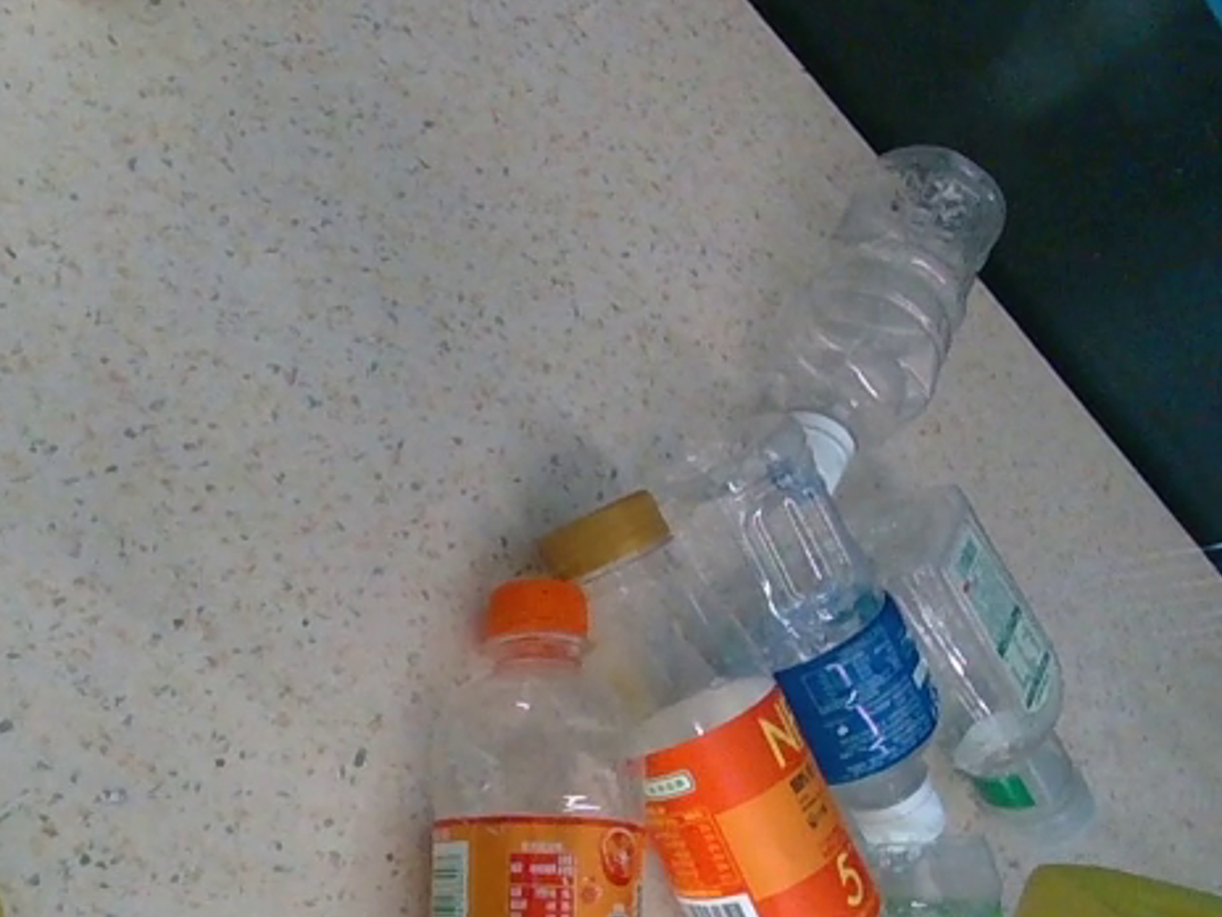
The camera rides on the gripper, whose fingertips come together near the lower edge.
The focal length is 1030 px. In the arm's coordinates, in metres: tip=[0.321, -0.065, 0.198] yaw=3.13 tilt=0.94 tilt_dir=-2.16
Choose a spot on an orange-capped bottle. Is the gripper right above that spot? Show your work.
Orange-capped bottle: at (538, 907)
Going straight down, the gripper lands at: (33, 854)
Offset right in the image ≈ 0.110 m
Offset up in the image ≈ -0.013 m
Image right, in the arm's axes = (cos(yaw), sin(yaw)) = (cos(3.13), sin(3.13)) = (-1.000, 0.012)
Image up, in the arm's axes = (-sin(yaw), cos(yaw)) = (-0.012, -1.000)
Move = offset right · image right + offset up · image up = 0.110 · (-1.000, 0.012) + (-0.013) · (-0.012, -1.000) = (-0.110, 0.014) m
Target = tip + move = (0.321, -0.065) + (-0.110, 0.014) = (0.211, -0.051) m
Length of the move = √((-0.110)² + 0.014²) = 0.111 m
Lined up (within 0.02 m)? 0.111 ≥ 0.02, so no
